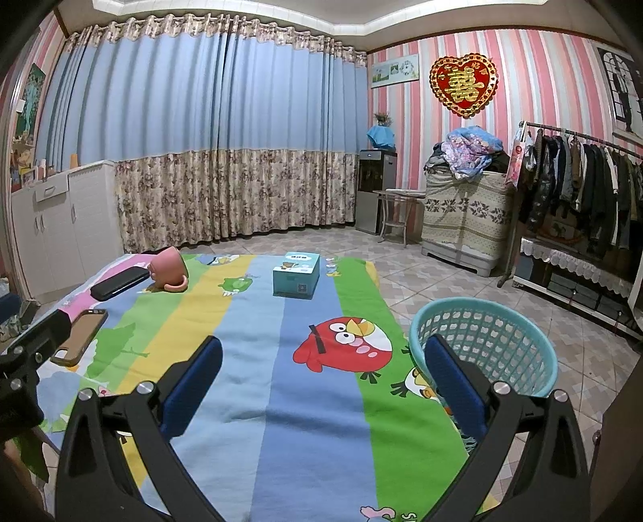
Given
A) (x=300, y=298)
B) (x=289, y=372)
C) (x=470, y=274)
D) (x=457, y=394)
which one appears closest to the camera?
(x=457, y=394)

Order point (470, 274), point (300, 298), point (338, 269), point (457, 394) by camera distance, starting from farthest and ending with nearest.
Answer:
1. point (470, 274)
2. point (338, 269)
3. point (300, 298)
4. point (457, 394)

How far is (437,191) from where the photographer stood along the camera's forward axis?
1.974 m

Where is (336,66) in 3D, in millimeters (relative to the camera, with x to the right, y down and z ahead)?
(178, -2525, 2419)

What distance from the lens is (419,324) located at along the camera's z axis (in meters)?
0.337

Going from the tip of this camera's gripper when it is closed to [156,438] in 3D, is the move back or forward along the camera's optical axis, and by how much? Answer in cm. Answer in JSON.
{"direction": "back", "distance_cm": 8.9}

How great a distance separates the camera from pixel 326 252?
222.5cm

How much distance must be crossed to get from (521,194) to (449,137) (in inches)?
32.21

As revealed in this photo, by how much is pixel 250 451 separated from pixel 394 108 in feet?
10.986

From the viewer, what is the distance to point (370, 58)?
2.577m

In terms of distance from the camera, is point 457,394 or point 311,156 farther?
point 311,156

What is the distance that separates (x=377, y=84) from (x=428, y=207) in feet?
6.508

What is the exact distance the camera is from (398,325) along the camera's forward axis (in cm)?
35.6

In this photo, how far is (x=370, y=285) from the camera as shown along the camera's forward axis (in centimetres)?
50.3

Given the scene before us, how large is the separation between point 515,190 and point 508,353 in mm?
1812

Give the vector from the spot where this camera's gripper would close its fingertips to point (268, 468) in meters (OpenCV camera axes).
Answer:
(-0.044, 0.127, 0.014)

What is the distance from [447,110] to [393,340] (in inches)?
108.63

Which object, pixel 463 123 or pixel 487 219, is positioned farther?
pixel 463 123

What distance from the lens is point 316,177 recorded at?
282.5 cm

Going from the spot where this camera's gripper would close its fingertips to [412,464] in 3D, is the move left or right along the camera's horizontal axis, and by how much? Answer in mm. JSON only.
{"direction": "right", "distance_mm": 74}

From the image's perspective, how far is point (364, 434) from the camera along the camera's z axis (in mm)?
179

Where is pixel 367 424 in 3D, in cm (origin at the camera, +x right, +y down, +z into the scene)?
(4.2, 14.8, 19.1)

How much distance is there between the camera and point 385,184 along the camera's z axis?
9.043 ft

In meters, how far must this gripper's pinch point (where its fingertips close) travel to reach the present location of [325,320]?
0.242

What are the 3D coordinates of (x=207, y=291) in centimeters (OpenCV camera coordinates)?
(-21.7, 5.3, 43.2)

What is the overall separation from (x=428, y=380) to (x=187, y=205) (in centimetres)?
245.6

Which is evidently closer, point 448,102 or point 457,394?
point 457,394
